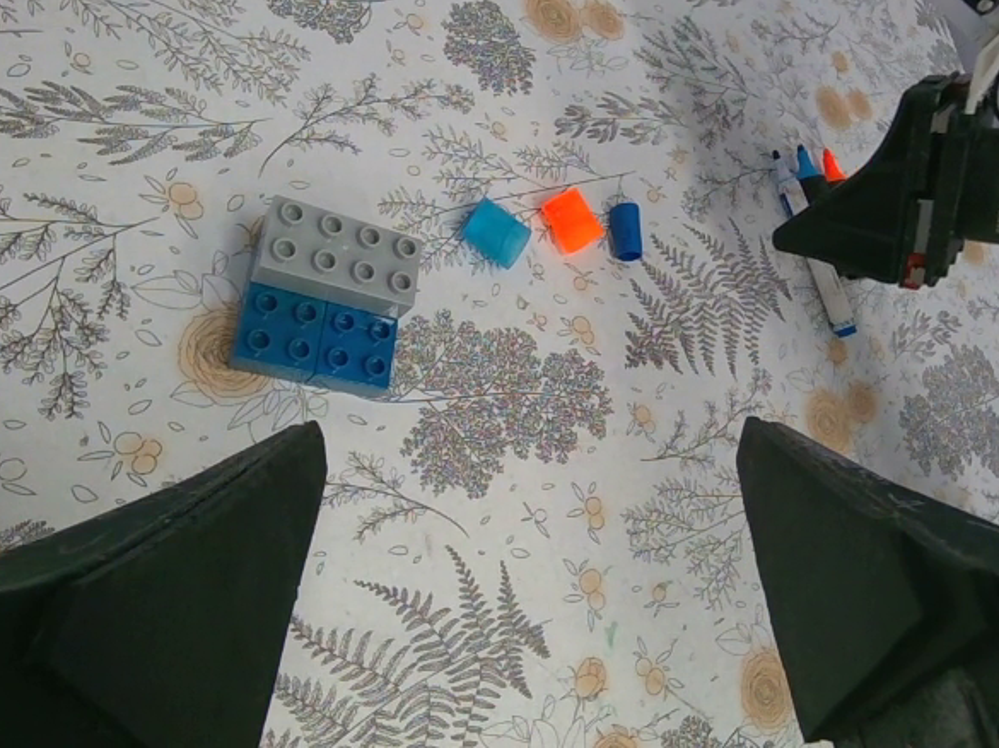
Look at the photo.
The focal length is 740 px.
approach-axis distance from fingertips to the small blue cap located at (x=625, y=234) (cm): 23.5
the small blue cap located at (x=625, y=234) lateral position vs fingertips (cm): 5.0 right
